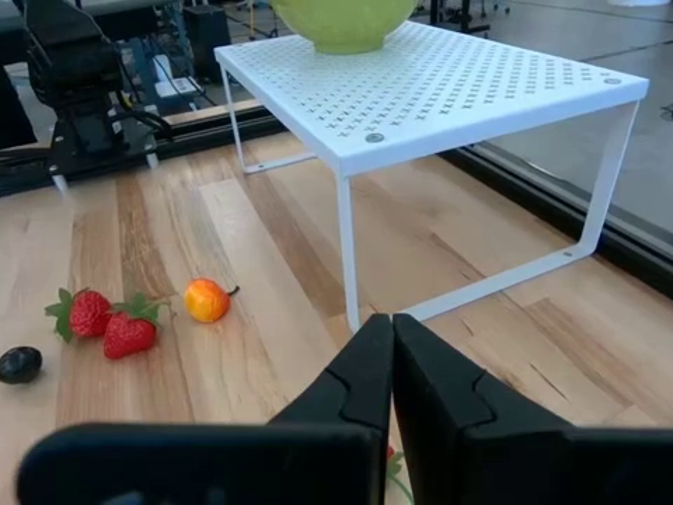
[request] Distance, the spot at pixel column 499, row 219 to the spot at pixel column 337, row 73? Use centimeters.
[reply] around 19.8 centimeters
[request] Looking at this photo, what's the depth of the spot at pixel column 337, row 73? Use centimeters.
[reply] around 35.2 centimeters
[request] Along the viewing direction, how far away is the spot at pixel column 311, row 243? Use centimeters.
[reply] around 41.0 centimeters
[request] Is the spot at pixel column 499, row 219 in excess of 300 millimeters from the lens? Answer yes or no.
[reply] yes
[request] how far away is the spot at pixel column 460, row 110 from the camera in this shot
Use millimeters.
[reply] around 267 millimeters
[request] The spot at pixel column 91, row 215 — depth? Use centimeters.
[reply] around 48.8 centimeters
